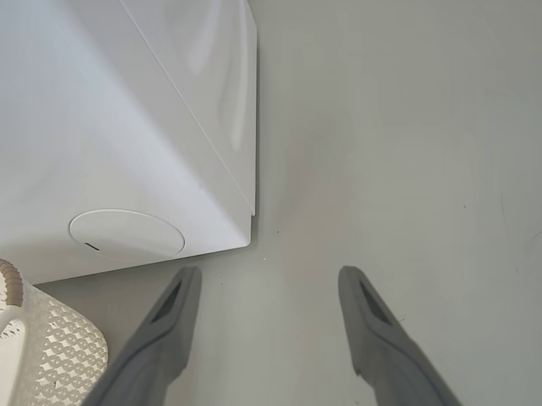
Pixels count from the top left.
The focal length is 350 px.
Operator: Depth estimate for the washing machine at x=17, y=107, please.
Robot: Around 18.3cm
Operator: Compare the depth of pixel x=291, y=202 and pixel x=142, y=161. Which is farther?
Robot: Pixel x=291, y=202
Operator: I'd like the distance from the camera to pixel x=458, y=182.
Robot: Around 32.2cm
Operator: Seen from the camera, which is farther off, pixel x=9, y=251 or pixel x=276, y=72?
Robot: Pixel x=276, y=72
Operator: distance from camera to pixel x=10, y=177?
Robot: Around 23.2cm
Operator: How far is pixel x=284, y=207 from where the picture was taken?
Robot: Around 37.0cm
